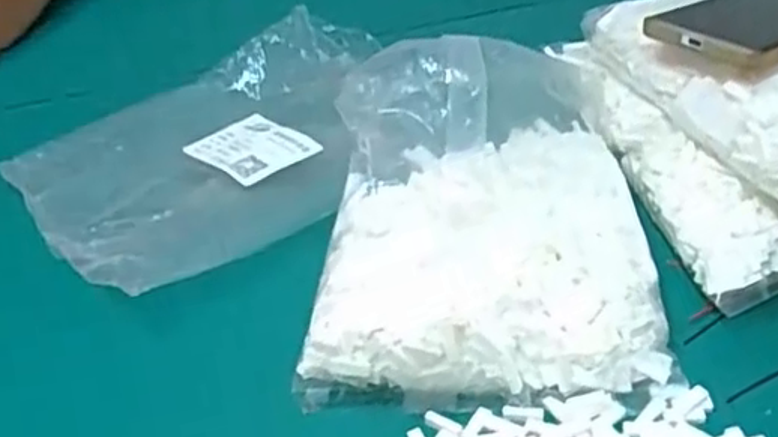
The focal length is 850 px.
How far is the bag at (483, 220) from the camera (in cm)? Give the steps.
Endpoints: (295, 367), (674, 365)
Actual span ≈ 20.8 cm
Apparent span = √((674 − 295)² + (367 − 365)²) = 379 px
Depth = focal length × actual span / apparent span = 850 × 20.8 / 379 = 46.6 cm
